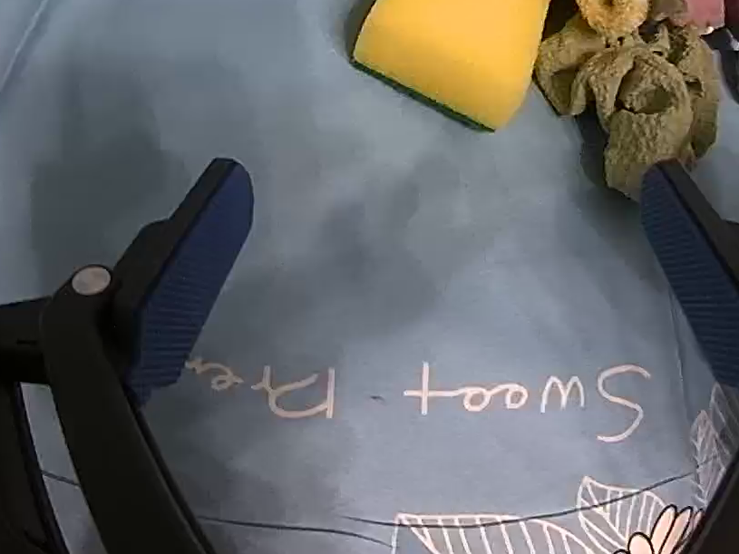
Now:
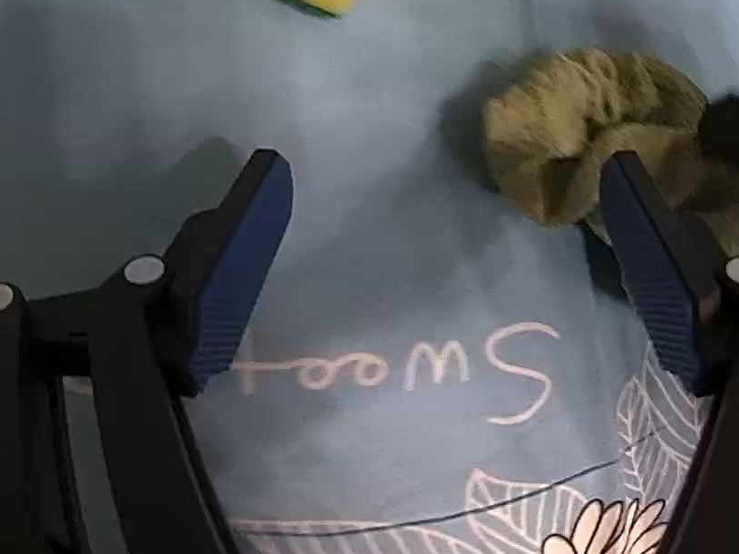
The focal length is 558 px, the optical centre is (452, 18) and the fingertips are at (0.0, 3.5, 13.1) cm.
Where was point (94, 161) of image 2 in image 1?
[296, 240]
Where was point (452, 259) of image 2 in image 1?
[577, 315]
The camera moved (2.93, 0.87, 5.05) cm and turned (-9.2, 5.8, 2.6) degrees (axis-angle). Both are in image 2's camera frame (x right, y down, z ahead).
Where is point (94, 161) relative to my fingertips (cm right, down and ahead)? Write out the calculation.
Match in image 1: (296, 240)
Lens distortion: too large to triangulate
Estimated depth ≈ 11.4 cm
Right of the camera ≈ -8.9 cm
Down from the camera ≈ 3.5 cm
From the fingertips = (right, down, depth) − fingertips = (-8.9, 3.5, 11.4) − (0.0, 3.5, 13.1) = (-8.9, 0.0, -1.7) cm
Would closing now pinch that exact spot? no
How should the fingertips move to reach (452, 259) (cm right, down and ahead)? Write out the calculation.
Match in image 1: (577, 315)
Lens distortion: too large to triangulate
Estimated depth ≈ 14.1 cm
Right of the camera ≈ 0.0 cm
Down from the camera ≈ 6.5 cm
From the fingertips = (right, down, depth) − fingertips = (0.0, 6.5, 14.1) − (0.0, 3.5, 13.1) = (0.0, 3.0, 1.0) cm
Would closing now pinch that exact spot? no
